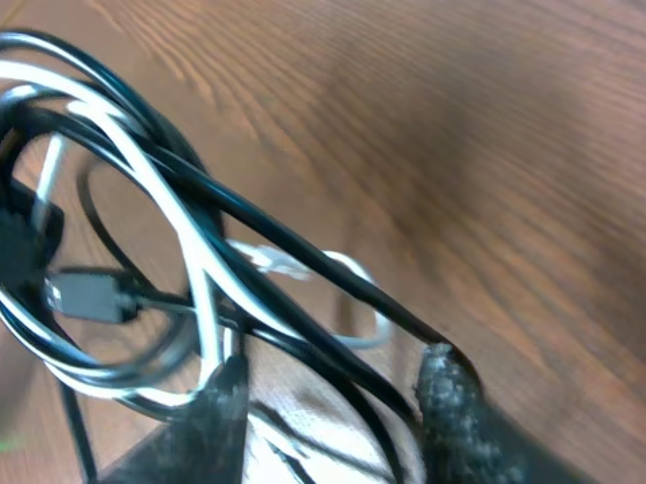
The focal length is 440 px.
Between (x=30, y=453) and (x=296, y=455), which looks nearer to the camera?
(x=296, y=455)

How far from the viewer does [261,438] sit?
273 mm

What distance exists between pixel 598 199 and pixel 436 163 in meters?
0.097

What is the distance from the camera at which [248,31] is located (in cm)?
42.7

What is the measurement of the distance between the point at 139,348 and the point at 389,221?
0.215 metres

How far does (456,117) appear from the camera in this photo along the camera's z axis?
30.0 cm

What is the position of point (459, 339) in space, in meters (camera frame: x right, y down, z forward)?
(0.078, 0.055, 0.248)

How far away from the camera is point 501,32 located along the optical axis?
0.310 m

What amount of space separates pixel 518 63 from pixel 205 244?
10.94 inches

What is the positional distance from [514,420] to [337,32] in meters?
0.324

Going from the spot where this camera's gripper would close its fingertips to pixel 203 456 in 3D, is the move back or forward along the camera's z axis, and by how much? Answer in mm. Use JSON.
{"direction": "back", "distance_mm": 26}

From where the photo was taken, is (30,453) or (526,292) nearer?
(526,292)

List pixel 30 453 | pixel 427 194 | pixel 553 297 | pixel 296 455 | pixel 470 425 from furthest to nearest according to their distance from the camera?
pixel 30 453 > pixel 427 194 > pixel 296 455 > pixel 553 297 > pixel 470 425

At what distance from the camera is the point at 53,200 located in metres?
0.455

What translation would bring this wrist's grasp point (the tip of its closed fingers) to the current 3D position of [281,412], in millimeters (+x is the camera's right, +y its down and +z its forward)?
(-26, 72, 179)

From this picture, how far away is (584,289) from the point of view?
0.759 ft

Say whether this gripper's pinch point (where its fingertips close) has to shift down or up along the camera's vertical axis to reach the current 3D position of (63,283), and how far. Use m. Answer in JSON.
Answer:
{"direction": "up", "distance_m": 0.022}

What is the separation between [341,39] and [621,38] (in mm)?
204

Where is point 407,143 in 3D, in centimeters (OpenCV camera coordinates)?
(5.9, -7.0, 30.8)

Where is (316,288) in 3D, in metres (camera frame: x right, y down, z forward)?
(-0.004, 0.031, 0.295)

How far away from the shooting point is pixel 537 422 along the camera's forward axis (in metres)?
0.218

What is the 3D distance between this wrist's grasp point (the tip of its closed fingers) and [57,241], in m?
0.097

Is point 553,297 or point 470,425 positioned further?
point 553,297

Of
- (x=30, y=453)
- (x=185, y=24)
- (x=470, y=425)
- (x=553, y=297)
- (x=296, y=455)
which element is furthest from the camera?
(x=185, y=24)

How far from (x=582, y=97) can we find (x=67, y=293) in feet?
0.969

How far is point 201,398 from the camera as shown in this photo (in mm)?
75

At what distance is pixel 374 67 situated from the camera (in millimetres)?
345
